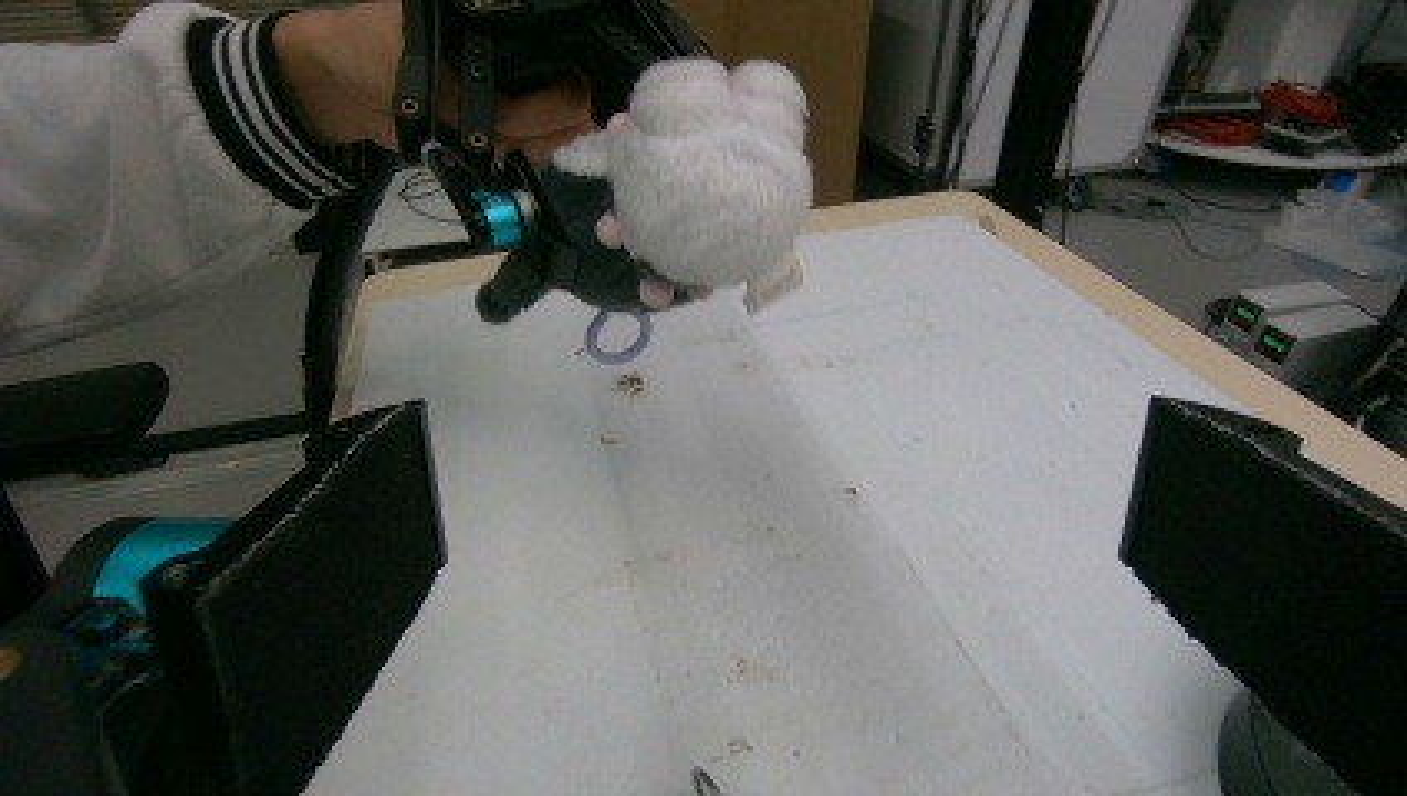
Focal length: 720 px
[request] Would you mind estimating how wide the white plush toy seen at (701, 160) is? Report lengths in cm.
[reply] About 6.1 cm.
